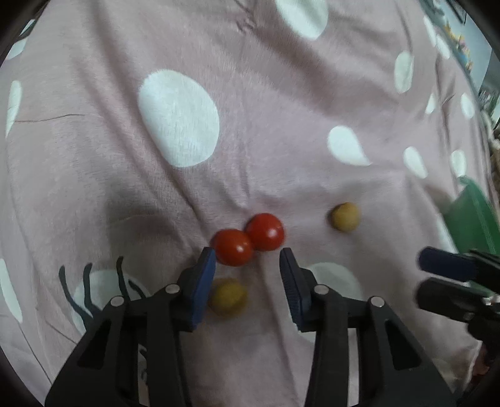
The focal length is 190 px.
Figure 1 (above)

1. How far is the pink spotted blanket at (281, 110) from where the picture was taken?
0.169 m.
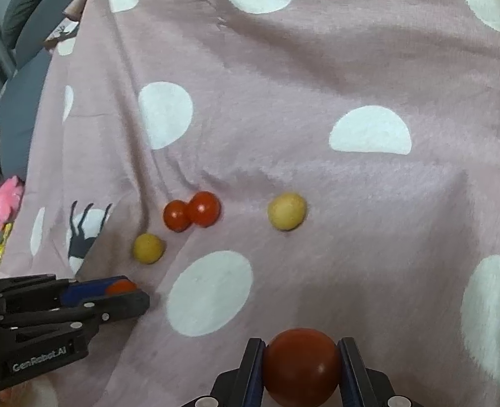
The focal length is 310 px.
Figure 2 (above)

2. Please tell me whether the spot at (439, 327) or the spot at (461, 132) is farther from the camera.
The spot at (461, 132).
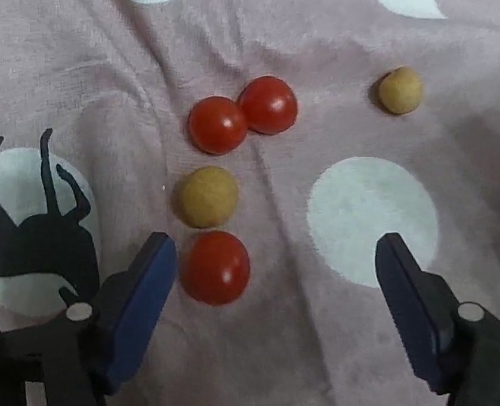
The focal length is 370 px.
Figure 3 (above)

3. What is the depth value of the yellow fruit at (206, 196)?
0.153 m.
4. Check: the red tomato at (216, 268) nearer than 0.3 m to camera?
Yes.
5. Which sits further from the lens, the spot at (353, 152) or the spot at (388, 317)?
The spot at (353, 152).
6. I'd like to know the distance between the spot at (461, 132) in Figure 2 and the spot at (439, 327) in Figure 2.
0.180 m.
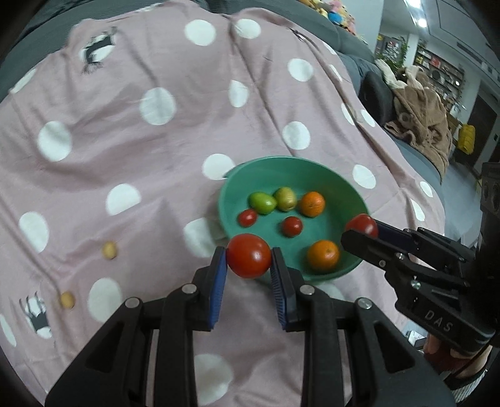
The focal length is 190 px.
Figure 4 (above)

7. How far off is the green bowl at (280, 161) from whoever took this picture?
0.303 m.
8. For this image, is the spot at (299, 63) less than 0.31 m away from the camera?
No.
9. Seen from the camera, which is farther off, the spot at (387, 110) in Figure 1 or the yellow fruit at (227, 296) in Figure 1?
The spot at (387, 110) in Figure 1.
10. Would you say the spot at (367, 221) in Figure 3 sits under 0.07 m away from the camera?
No.
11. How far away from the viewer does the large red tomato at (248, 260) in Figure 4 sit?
0.107 m.
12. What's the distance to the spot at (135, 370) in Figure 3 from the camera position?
0.083 m.
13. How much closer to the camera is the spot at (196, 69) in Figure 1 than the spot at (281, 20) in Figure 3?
0.063 m.
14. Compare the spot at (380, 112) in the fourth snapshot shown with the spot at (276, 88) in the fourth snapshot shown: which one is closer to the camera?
The spot at (276, 88) in the fourth snapshot shown.
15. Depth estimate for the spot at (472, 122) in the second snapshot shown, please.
0.202 m.
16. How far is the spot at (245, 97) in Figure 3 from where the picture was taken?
0.179 m.
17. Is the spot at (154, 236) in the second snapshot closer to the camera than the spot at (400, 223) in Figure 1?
No.
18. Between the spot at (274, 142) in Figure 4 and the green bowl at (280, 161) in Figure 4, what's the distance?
0.143 m.
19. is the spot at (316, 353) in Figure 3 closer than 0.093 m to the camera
No.
